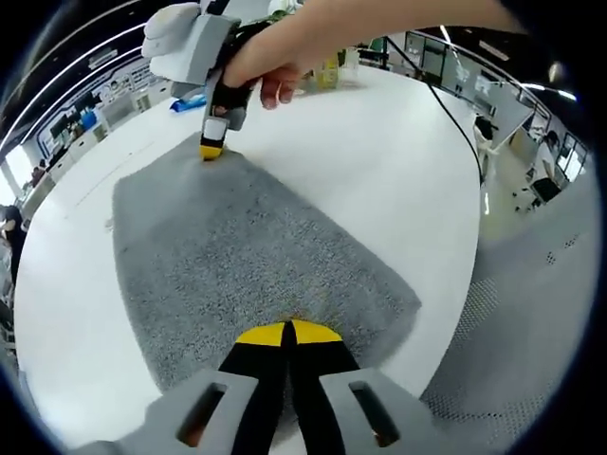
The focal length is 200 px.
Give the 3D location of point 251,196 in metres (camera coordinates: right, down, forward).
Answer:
(-0.040, -0.031, 0.176)

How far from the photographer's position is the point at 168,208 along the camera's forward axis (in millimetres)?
177

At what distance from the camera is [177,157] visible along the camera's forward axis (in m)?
0.24

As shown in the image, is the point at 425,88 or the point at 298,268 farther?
the point at 425,88

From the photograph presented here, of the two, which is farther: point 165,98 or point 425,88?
point 165,98

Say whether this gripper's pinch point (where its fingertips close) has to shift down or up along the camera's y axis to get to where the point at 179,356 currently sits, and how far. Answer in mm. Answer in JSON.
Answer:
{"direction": "down", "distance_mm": 31}

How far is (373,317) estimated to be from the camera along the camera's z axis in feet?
0.37

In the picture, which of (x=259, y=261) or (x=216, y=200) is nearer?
(x=259, y=261)

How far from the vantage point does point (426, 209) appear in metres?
0.18

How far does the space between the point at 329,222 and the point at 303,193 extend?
0.168 feet

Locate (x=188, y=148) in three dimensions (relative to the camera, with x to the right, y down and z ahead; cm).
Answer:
(-16.3, -12.5, 25.5)

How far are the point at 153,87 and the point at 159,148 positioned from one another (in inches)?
106.46

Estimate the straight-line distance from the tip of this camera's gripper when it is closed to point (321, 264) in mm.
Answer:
35

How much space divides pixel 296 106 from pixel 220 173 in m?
0.27

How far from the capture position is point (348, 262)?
13.6cm

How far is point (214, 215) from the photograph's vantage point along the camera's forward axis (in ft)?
0.54

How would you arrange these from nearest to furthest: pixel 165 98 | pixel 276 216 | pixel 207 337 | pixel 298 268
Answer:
pixel 207 337 < pixel 298 268 < pixel 276 216 < pixel 165 98

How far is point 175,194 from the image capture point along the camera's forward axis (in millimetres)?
189

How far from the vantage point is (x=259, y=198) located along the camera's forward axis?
174 millimetres

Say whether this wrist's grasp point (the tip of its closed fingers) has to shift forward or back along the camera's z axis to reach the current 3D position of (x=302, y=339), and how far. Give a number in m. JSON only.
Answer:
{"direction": "back", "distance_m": 0.040}

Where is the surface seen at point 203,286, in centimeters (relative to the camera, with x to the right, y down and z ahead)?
(-6.4, 3.9, 12.6)

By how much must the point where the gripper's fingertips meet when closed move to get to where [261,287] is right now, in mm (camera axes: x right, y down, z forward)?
(-20, -14, 2)

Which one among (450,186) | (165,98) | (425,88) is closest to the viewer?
(450,186)

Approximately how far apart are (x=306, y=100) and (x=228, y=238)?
0.41m

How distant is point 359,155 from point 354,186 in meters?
0.07

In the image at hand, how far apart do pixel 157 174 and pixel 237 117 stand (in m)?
0.14

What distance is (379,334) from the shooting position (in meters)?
0.11
